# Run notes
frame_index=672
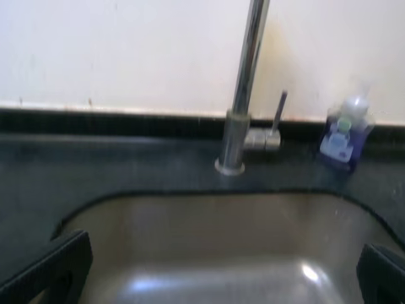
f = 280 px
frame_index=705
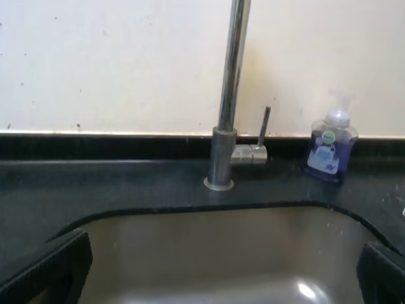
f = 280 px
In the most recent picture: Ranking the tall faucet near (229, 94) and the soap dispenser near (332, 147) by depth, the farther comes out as the soap dispenser.
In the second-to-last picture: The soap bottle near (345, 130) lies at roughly 45.3 centimetres from the camera.
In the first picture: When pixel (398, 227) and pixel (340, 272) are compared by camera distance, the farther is pixel (340, 272).
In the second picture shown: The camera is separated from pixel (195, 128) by 49.6 centimetres.
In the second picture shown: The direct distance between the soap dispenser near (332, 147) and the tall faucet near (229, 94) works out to 21.7 centimetres.
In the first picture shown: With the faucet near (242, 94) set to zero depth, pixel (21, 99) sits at 5.9 centimetres.
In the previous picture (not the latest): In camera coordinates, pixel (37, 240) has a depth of 29.7 centimetres.
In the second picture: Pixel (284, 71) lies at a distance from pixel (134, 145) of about 29.3 centimetres.
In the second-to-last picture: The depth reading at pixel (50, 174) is 39.3 centimetres.
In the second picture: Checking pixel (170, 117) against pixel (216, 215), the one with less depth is pixel (216, 215).
